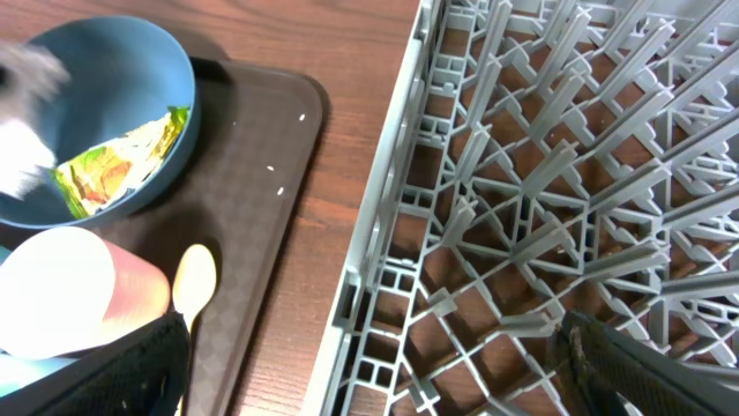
[request] From the camera's perspective, if the gripper moves sideways to knock the pink cup at [83, 292] aside, is the gripper side farthest from the pink cup at [83, 292] its left or right?
[reply] right
[request] I want a half-size crop that excludes the yellow spoon at [193, 289]. Which half do I discard, left or right?
[reply] left
